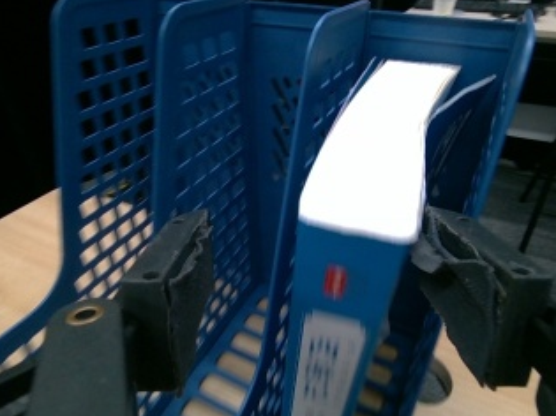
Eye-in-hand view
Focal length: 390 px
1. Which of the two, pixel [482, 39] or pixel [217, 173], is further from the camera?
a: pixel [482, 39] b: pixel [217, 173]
b
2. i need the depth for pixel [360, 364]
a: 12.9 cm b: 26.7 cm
a
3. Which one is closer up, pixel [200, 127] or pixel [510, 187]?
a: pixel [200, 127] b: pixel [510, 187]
a
